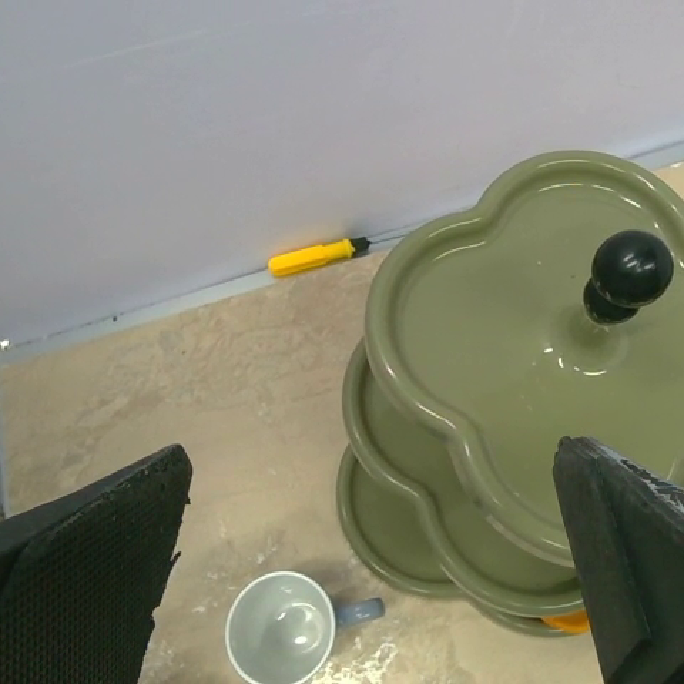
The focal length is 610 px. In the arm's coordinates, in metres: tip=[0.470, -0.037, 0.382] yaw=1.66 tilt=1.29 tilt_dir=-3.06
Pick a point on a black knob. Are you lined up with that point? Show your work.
Black knob: pixel (633, 260)
Going straight down, the gripper lands at: (399, 588)
Offset right in the image: about 0.089 m
Offset up in the image: about 0.085 m
Image right, in the arm's axes = (cos(yaw), sin(yaw)) = (cos(1.66), sin(1.66)) = (-0.089, 0.996)
Image up, in the arm's axes = (-sin(yaw), cos(yaw)) = (-0.996, -0.089)
Move = offset right * image right + offset up * image up = 0.089 * (-0.089, 0.996) + 0.085 * (-0.996, -0.089) = (-0.093, 0.081) m
Target = tip + move = (0.470, -0.037) + (-0.093, 0.081) = (0.377, 0.044) m
Distance to move = sqrt((-0.093)^2 + 0.081^2) = 0.123 m
Lined up (within 0.02 m)? 0.123 >= 0.02, so no
